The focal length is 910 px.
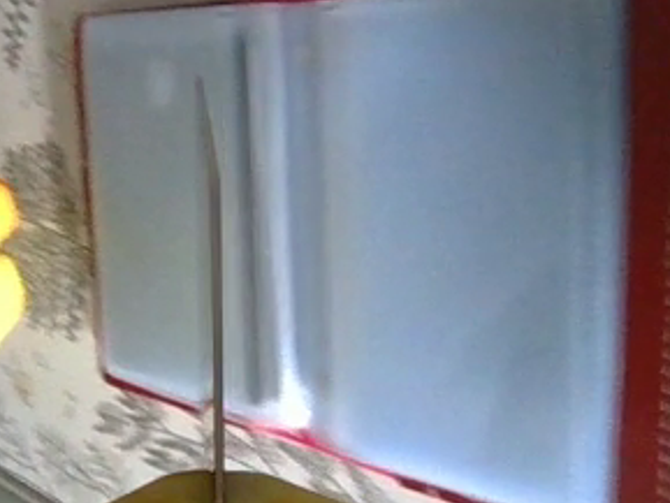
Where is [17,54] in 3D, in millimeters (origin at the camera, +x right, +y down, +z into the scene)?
(-98, -61, 267)

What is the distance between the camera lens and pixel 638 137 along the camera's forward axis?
0.498 ft

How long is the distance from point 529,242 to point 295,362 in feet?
0.208

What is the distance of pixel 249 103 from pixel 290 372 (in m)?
0.061

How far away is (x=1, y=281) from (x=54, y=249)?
0.234ft

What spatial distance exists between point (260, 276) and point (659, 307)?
86mm

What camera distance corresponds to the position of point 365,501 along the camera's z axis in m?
0.212

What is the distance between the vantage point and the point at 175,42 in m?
0.205

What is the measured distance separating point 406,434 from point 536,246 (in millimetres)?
48

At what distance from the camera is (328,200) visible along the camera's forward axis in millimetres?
189

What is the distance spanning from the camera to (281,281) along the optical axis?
20.3 centimetres

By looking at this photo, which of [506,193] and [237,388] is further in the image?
[237,388]

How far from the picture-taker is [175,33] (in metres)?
0.205

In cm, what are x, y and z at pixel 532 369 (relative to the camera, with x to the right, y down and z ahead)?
(3.4, 2.1, 16.9)

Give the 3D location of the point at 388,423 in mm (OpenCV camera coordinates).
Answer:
(10, 34, 189)

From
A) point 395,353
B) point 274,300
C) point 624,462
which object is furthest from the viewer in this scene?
point 274,300

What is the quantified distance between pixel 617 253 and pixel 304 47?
7.4 centimetres

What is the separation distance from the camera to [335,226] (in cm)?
18.9

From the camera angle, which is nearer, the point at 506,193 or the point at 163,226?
the point at 506,193

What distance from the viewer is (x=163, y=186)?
0.705 feet

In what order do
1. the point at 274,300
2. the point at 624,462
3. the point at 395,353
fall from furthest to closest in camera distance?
the point at 274,300
the point at 395,353
the point at 624,462

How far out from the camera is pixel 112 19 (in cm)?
21.6

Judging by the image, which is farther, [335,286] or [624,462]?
[335,286]
